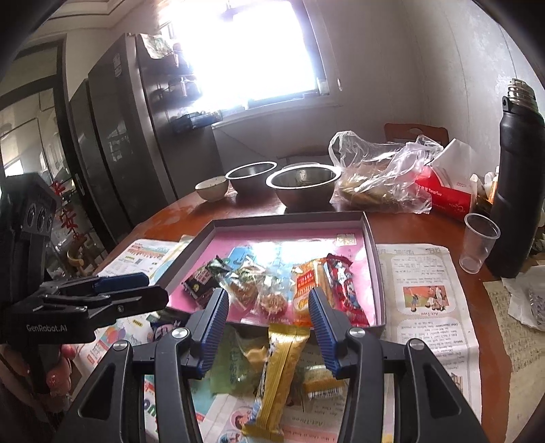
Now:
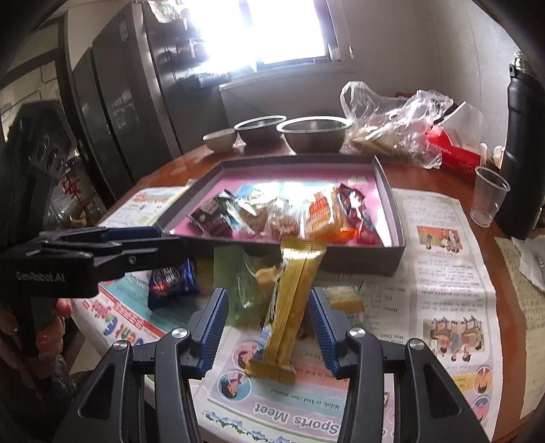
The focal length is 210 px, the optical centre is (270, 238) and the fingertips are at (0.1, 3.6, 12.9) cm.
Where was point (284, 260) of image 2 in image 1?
[271, 345]
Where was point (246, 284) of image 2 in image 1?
[239, 358]
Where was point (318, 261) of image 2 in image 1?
[302, 346]
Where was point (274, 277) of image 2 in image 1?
[263, 357]
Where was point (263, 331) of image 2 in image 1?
[255, 403]
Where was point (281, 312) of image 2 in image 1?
[269, 391]
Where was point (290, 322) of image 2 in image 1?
[277, 399]
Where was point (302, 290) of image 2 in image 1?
[287, 374]
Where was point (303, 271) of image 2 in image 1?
[288, 357]
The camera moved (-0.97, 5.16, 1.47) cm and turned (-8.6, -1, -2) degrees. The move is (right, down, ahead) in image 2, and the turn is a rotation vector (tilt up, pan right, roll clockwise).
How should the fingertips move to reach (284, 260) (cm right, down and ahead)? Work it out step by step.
Match in image 1: (271, 345)
Lens distortion: too large to triangulate
Estimated depth ~ 16.5 cm
Right of the camera = (x - centre x) * depth / focal length = (284 - 270) * 16.5 / 210 = 1.1 cm
Down from the camera = (y - centre y) * depth / focal length = (260 - 238) * 16.5 / 210 = 1.7 cm
Offset = (right, down, depth) - fingertips = (1.1, 1.7, 16.5) - (0.1, 3.6, 12.9) = (1.0, -1.9, 3.6) cm
Would closing now pinch that exact spot? no
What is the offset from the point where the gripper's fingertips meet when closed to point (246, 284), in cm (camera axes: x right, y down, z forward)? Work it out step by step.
Match in image 1: (239, 358)
Lens distortion: too large to triangulate
Estimated depth ~ 19.0 cm
Right of the camera = (x - centre x) * depth / focal length = (246 - 270) * 19.0 / 210 = -2.2 cm
Down from the camera = (y - centre y) * depth / focal length = (284 - 238) * 19.0 / 210 = 4.2 cm
Offset = (right, down, depth) - fingertips = (-2.2, 4.2, 19.0) - (0.1, 3.6, 12.9) = (-2.3, 0.6, 6.1) cm
Would closing now pinch that exact spot? no
